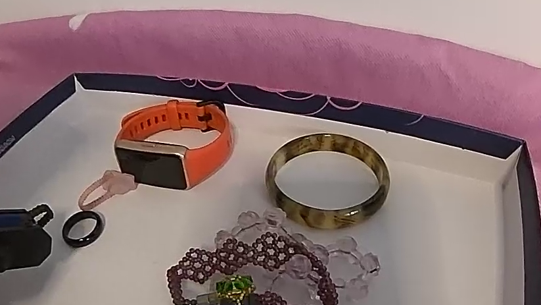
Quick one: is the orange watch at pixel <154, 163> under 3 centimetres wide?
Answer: no
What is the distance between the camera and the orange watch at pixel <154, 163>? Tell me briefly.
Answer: Looking through the camera, the orange watch at pixel <154, 163> is about 8.0 inches away.
